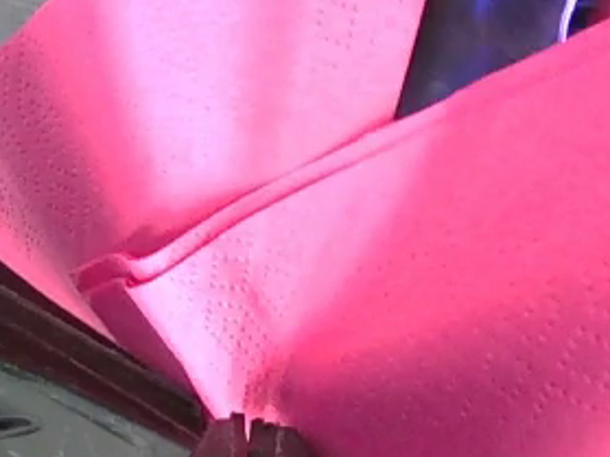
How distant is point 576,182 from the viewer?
9.6 cm

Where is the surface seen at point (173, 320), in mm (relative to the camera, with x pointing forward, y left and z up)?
(149, 23, -16)

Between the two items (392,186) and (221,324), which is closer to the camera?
(392,186)

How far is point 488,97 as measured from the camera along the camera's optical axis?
10.3cm

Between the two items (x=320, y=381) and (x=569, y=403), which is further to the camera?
(x=320, y=381)

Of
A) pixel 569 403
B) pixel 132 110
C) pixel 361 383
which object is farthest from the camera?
pixel 132 110

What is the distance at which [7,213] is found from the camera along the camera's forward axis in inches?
6.78

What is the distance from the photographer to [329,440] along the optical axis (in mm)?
131

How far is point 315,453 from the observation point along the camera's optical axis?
0.134 meters

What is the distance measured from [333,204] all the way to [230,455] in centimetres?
3.9

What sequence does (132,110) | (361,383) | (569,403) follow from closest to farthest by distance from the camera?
1. (569,403)
2. (361,383)
3. (132,110)

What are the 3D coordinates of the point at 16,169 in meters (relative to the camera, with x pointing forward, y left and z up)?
(0.166, 0.056, 0.011)

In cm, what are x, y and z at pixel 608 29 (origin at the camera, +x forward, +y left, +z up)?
(9.2, -3.1, 2.0)

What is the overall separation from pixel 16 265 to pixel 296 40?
0.087 m

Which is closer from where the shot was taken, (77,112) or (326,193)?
(326,193)

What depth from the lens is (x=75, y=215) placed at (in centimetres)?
16.1

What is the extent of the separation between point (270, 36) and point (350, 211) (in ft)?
0.089

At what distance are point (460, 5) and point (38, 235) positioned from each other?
0.099 m

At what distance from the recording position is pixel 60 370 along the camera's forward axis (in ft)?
0.447

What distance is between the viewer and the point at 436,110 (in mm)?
109

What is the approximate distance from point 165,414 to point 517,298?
0.239 ft

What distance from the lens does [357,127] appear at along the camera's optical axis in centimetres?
12.0
